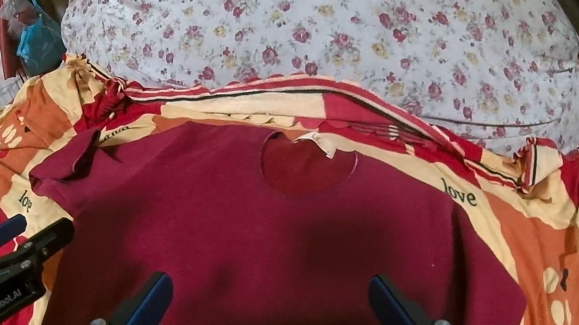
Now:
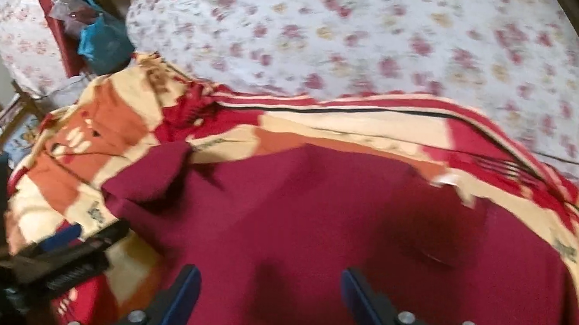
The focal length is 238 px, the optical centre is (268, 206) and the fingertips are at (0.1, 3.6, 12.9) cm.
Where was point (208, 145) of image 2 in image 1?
[115, 133]
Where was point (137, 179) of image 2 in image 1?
[57, 162]
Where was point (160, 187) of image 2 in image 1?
[72, 165]
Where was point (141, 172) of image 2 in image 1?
[60, 157]
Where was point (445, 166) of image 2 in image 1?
[314, 131]
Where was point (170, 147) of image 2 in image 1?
[83, 135]
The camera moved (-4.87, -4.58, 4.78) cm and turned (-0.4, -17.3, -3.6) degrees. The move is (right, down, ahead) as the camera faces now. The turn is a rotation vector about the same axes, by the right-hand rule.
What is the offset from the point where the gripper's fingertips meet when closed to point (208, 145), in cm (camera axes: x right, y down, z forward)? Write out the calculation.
Same point in image 1: (115, 133)
Lens distortion: too large to triangulate
Estimated depth ≈ 32.1 cm
Right of the camera ≈ -8.6 cm
Down from the camera ≈ -8.6 cm
Offset = (right, down, depth) - fingertips = (-8.6, -8.6, 32.1) - (0.1, 3.6, 12.9) = (-8.7, -12.2, 19.2) cm
Would closing now pinch that exact spot? no
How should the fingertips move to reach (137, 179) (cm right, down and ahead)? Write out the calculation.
Same point in image 1: (57, 162)
Lens distortion: too large to triangulate
Estimated depth ≈ 25.6 cm
Right of the camera ≈ -15.9 cm
Down from the camera ≈ -3.3 cm
Offset = (right, down, depth) - fingertips = (-15.9, -3.3, 25.6) - (0.1, 3.6, 12.9) = (-16.0, -6.9, 12.7) cm
Would closing now pinch that exact spot? no
